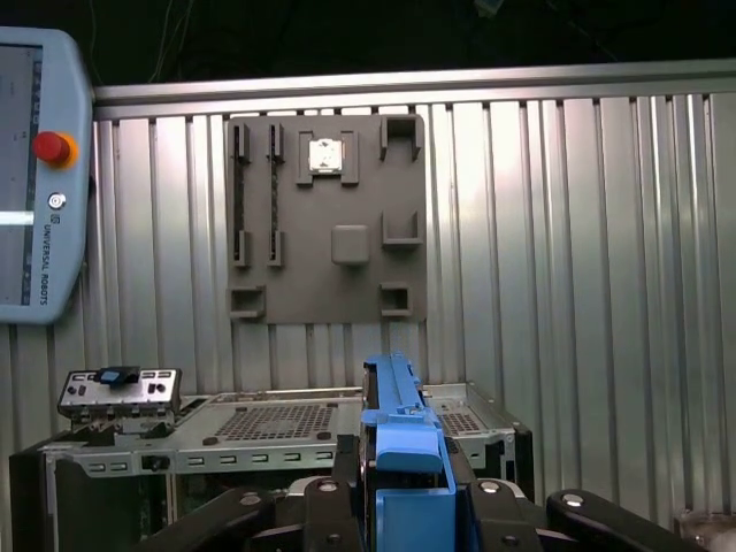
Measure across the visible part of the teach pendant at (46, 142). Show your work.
Real span ~ 29.4 cm
Edges: (46, 29), (46, 323)
Span in pixels = 323 - 29 = 294 px
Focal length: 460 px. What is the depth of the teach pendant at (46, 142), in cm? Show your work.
Distance = focal length * real span / span in pixels = 460 * 29.4 / 294 = 46.0 cm
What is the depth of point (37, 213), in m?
0.45
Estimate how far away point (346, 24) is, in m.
1.31
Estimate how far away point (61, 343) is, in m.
0.48
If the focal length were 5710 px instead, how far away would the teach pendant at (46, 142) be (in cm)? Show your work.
Distance = focal length * real span / span in pixels = 5710 * 29.4 / 294 = 571.0 cm
